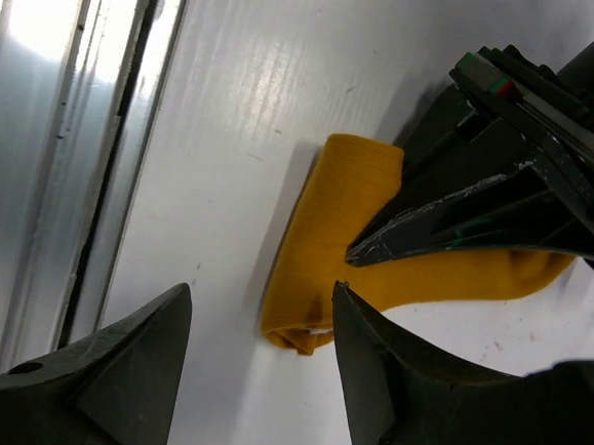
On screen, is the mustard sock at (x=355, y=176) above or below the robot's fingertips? Above.
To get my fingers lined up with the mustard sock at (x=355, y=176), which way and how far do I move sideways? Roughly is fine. Right 37 mm.
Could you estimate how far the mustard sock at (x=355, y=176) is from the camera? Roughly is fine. Approx. 161 mm.
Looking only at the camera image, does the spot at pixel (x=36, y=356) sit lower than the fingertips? Yes.
